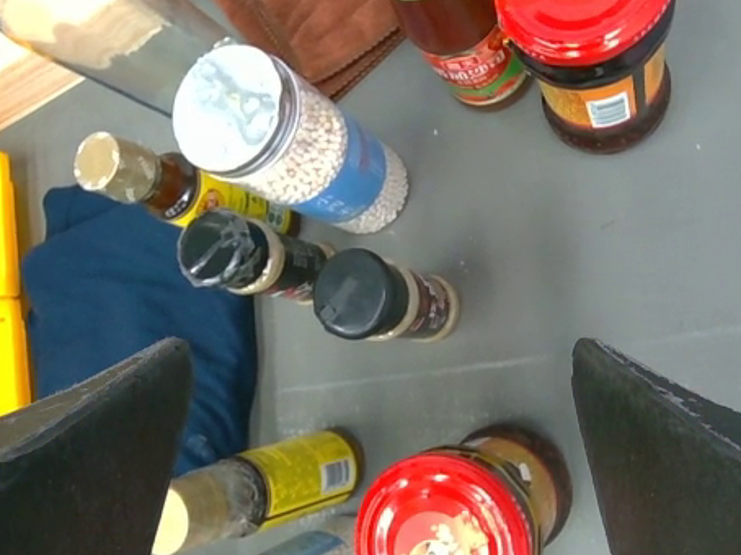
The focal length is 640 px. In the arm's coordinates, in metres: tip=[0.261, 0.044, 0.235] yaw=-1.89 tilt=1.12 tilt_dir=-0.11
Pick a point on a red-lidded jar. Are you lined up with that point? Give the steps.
Red-lidded jar: at (446, 546)
Going straight down, the gripper lands at: (542, 377)
Error right in the image: about -0.014 m
Error up in the image: about -0.063 m
Image right, in the arm's axes = (cos(yaw), sin(yaw)) = (cos(-1.89), sin(-1.89)) = (-0.314, -0.949)
Image up, in the arm's axes = (-sin(yaw), cos(yaw)) = (0.949, -0.314)
Move = error right * image right + error up * image up = -0.014 * (-0.314, -0.949) + (-0.063) * (0.949, -0.314) = (-0.055, 0.033) m
Target = tip + move = (0.261, 0.044) + (-0.055, 0.033) = (0.206, 0.077) m
Distance to move = sqrt((-0.055)^2 + 0.033^2) = 0.064 m
Lined up (within 0.02 m)? 0.064 >= 0.02, so no
